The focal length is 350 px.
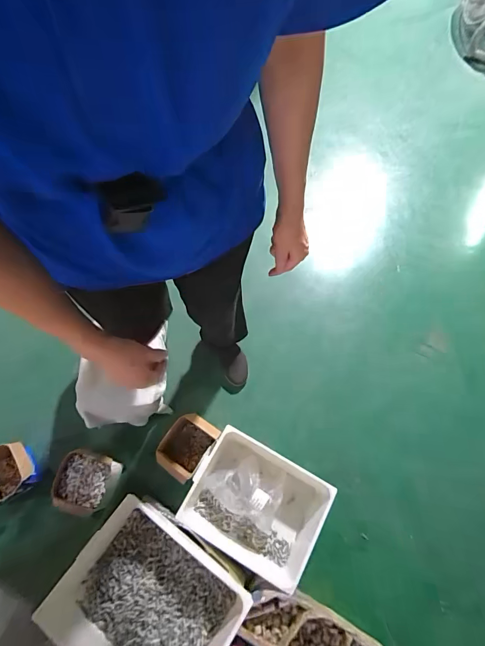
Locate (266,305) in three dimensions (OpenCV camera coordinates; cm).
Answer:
(9.0, -6.6, 129.8)

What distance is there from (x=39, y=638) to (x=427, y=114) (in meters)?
2.686

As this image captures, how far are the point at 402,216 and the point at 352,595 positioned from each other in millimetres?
1335

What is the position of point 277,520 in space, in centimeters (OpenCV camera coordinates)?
(10.4, 59.0, 103.8)

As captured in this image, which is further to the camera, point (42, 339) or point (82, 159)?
point (42, 339)

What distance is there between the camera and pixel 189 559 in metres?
0.816

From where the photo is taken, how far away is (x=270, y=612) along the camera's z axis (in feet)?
3.019

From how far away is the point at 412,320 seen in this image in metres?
1.305

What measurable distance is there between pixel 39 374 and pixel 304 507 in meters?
1.094

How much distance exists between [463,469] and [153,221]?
1255mm

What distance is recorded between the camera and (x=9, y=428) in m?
1.234

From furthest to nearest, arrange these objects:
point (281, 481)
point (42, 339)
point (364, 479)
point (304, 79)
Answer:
1. point (42, 339)
2. point (364, 479)
3. point (281, 481)
4. point (304, 79)

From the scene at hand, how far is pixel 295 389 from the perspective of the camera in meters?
1.217

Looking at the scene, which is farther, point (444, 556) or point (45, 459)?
point (45, 459)

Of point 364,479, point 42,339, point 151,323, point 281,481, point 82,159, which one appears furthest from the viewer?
point 42,339

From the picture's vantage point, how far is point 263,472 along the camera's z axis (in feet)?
3.559

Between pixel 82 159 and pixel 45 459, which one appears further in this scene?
pixel 45 459

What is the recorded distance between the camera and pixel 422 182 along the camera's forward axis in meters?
1.489

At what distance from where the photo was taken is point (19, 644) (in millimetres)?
884

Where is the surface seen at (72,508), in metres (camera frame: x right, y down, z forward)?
(-0.474, 0.517, 0.966)

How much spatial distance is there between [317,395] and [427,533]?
511 mm

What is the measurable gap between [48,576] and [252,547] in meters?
0.591

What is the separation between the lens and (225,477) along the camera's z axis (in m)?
1.039
